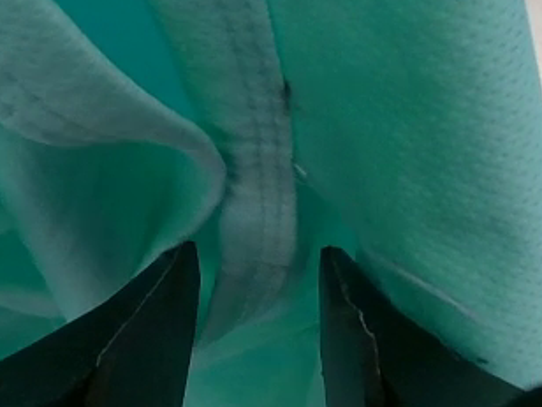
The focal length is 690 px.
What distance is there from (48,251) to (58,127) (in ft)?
0.143

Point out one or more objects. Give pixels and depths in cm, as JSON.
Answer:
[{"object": "t-shirt", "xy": [426, 20], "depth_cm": 9.5}]

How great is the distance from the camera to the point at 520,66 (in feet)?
0.323

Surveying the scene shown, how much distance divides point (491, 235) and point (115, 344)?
0.058m

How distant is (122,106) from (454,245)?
58 millimetres

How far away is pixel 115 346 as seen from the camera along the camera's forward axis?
0.300ft

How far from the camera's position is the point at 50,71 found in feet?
0.346

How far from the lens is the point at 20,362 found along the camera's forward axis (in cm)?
8.7

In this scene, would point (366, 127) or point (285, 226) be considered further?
point (285, 226)

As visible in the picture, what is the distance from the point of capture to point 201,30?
0.112 m

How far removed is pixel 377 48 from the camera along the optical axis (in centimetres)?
10.2

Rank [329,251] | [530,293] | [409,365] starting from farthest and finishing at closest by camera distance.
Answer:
[329,251]
[530,293]
[409,365]

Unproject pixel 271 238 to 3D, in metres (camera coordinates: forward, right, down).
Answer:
(0.146, 0.000, 0.007)

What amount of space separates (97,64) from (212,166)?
0.107ft

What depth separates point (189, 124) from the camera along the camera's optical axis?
12.3 cm

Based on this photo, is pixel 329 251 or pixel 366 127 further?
pixel 329 251

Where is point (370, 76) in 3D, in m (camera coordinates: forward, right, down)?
(0.106, 0.015, -0.020)

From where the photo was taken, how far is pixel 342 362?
0.347ft
